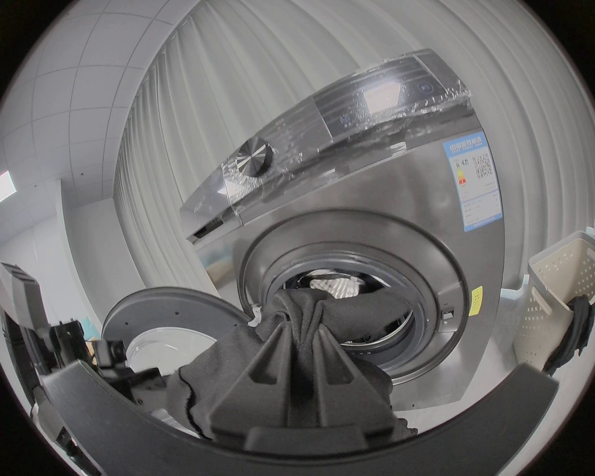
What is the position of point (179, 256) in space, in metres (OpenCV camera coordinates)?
(-1.071, 0.169, 1.258)

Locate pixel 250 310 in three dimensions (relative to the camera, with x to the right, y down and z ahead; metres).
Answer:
(-0.119, 0.180, 0.373)

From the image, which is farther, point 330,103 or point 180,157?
point 180,157

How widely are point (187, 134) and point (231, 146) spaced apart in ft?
1.441

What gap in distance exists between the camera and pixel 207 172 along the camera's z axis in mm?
822

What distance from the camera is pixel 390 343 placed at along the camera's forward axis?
0.308 meters

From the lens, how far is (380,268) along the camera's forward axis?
0.211 meters

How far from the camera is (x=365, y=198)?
18.6 cm

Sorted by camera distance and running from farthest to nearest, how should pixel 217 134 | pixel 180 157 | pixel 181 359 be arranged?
1. pixel 180 157
2. pixel 217 134
3. pixel 181 359

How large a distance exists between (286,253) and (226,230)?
12.7cm

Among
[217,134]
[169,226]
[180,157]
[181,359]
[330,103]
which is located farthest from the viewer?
[169,226]

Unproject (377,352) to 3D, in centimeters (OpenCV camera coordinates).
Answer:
(19.6, 28.2, 32.0)

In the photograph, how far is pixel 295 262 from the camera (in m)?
0.267

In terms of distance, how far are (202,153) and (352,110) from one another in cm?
96.6

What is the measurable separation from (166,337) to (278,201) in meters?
0.365

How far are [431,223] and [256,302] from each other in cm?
37.0

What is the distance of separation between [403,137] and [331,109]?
0.303 ft

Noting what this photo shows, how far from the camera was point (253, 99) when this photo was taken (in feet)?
2.029

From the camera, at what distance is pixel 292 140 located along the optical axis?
19.4 cm

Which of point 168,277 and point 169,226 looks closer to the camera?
point 169,226

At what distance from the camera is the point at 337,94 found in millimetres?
157

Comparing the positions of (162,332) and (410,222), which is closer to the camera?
(410,222)

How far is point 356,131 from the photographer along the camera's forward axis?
0.511 ft
